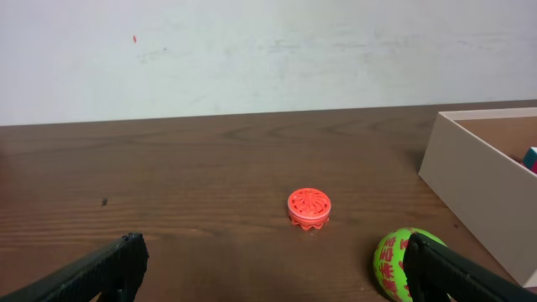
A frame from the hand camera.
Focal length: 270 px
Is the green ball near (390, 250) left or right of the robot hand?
right

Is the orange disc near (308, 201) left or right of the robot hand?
right

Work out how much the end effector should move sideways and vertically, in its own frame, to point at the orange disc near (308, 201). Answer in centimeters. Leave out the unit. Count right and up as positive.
(4.5, -12.9)

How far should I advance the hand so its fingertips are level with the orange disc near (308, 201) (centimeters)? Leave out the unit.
20.1

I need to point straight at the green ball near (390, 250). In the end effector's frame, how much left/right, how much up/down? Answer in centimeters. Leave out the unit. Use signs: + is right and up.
(10.3, -10.6)

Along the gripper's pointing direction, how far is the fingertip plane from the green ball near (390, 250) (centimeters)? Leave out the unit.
10.1

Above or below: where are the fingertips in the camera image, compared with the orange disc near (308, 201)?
below

